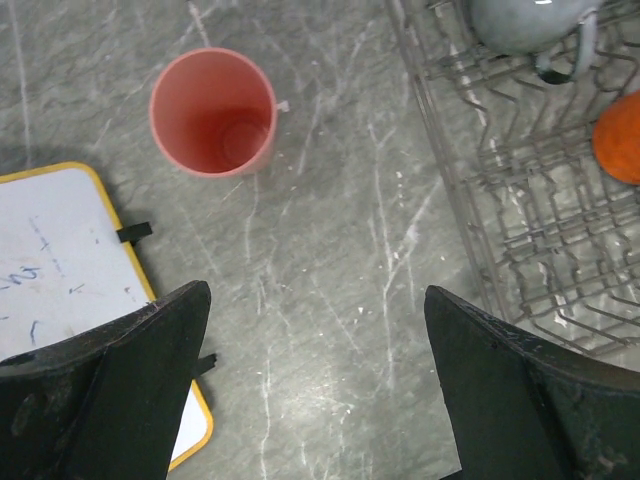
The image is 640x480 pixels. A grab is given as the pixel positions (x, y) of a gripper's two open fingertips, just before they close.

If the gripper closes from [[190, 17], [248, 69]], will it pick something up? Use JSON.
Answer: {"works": false, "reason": "finger_hits_object"}

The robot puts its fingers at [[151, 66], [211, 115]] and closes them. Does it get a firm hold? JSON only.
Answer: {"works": true}

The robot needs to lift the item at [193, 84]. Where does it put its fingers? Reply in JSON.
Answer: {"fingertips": [[259, 129], [291, 126]]}

